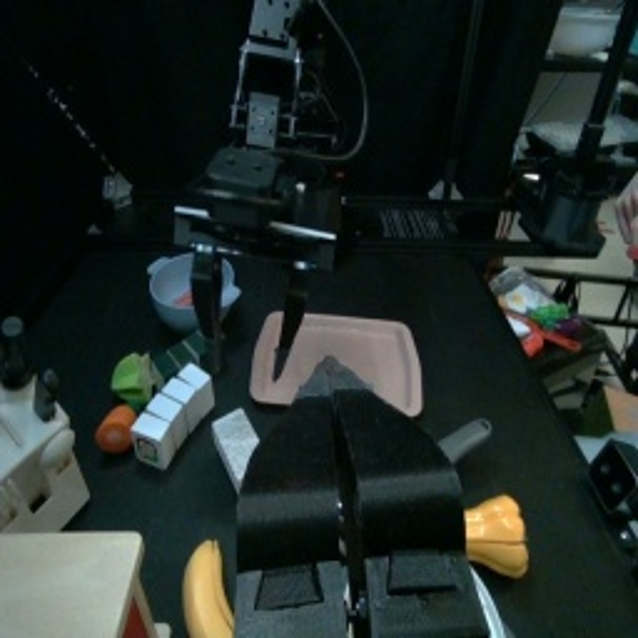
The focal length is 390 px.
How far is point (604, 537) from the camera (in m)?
0.382
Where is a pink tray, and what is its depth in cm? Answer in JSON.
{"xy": [382, 355], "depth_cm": 53.5}
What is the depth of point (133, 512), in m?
0.380
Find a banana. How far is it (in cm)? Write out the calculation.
Pixel: (208, 609)
Edges: (184, 594), (223, 588)
Size in pixels = √((223 − 184)² + (594 − 588)²) = 39 px
Actual size ≈ 3.0 cm
Depth = focal length × actual size ÷ size in pixels = 390 × 3.0 ÷ 39 = 30.0 cm
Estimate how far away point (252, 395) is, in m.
0.471
